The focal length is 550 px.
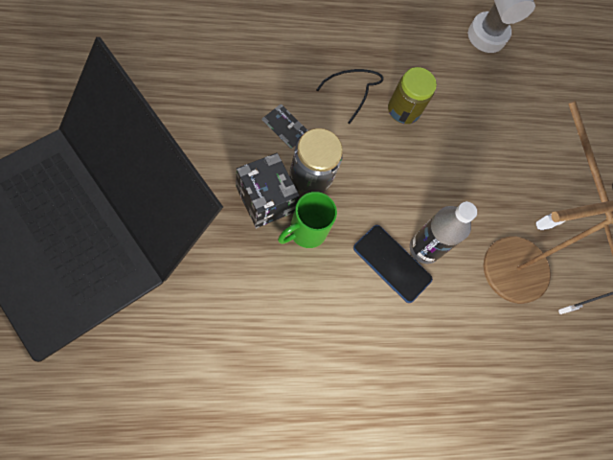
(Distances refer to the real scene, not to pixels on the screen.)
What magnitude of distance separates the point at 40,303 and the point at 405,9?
952 mm

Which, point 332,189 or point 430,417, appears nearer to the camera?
point 430,417

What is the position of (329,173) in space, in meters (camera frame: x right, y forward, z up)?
(0.039, 0.960, 0.098)

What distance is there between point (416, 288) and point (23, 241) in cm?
69.0

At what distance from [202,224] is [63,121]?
14.50 inches

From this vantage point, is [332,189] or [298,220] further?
[332,189]

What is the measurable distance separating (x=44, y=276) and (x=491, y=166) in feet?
2.836

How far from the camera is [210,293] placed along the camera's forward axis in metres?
0.956

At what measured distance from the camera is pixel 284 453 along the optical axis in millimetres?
888

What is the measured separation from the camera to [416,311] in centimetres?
99.5

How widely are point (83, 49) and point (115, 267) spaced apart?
45.7 centimetres

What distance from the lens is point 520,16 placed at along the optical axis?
43.87 inches

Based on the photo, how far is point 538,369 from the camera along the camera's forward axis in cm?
99.1

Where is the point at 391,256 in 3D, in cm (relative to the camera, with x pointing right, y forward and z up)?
(15.7, 101.5, -4.9)

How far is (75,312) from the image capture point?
0.904 m

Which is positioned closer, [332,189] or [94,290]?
[94,290]

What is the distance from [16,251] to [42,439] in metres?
0.308

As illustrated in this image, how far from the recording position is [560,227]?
109.2 centimetres

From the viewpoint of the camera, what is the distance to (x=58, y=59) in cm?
106.5

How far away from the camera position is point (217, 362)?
920 millimetres

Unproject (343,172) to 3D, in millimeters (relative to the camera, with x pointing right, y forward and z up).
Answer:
(72, 1068, 113)
